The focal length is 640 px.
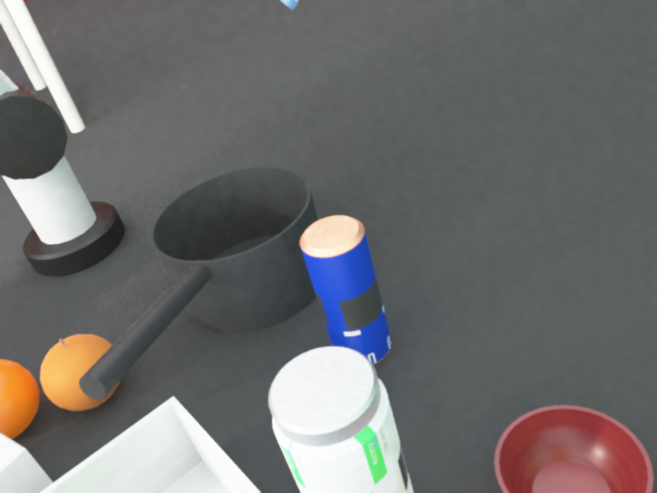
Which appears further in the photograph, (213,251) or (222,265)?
(213,251)

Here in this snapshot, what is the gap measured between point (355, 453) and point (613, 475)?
199mm

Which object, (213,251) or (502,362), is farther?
(213,251)

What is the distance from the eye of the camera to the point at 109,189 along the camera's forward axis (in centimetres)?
98.8

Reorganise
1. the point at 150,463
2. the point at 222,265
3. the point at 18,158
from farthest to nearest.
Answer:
the point at 18,158, the point at 222,265, the point at 150,463

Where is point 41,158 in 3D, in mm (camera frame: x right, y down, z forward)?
(-330, -102, 741)

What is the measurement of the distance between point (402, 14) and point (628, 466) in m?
1.106

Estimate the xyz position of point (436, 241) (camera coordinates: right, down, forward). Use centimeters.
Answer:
(11.6, -0.5, 69.4)

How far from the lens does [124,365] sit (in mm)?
478

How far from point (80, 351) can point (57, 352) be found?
0.075 ft

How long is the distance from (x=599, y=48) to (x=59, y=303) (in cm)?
85.3

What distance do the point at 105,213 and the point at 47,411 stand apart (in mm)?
306

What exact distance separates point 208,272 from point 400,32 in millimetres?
828

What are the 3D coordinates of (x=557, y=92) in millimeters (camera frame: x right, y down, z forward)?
(321, -216, 904)

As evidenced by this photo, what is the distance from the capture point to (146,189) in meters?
0.958

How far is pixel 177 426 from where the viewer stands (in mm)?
499

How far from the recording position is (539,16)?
115.1 centimetres

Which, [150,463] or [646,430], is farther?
[150,463]

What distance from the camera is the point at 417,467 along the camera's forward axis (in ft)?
1.578

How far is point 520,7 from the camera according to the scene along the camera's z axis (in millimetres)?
1206

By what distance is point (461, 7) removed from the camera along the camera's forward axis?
1.282 m

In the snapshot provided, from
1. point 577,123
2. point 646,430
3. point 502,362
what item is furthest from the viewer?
point 577,123

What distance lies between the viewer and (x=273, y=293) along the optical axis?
625mm
